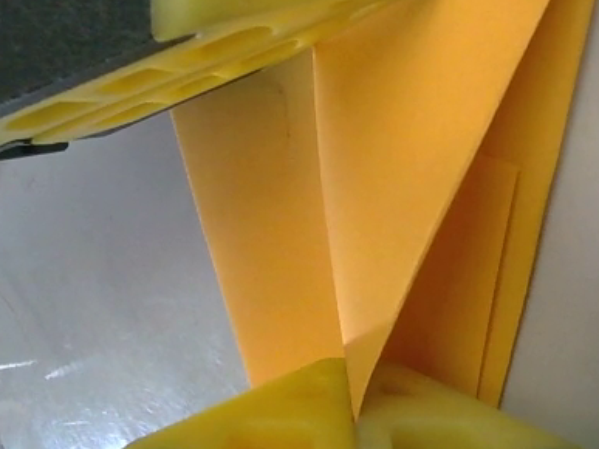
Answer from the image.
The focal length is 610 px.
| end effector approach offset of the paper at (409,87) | 1.4 cm |
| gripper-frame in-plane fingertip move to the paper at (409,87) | right: 0.7 cm, up: 4.4 cm |
